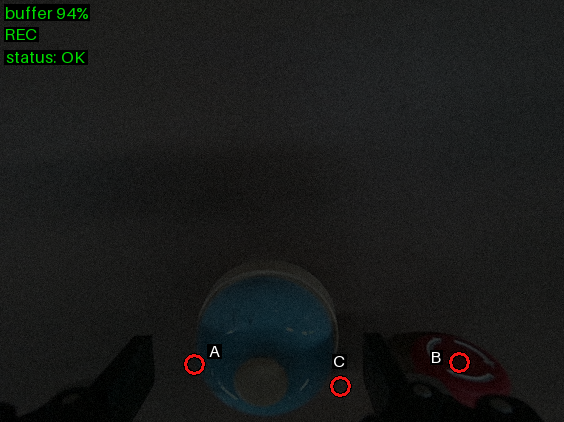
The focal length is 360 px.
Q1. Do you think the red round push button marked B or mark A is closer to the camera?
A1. Going with the red round push button marked B.

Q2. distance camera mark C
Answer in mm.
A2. Somewhere near 175 mm.

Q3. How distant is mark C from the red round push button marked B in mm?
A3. approx 58 mm

